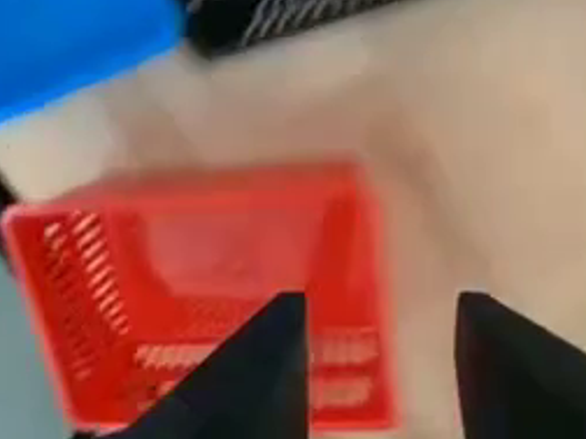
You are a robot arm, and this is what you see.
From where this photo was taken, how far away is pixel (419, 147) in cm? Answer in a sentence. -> The distance between the lens and pixel (419, 147) is 31.5 centimeters.
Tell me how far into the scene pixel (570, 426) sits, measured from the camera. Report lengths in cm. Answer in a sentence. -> The camera sees pixel (570, 426) at a depth of 6.8 centimeters.
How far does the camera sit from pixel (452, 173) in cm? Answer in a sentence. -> The distance from the camera to pixel (452, 173) is 31.7 centimeters.
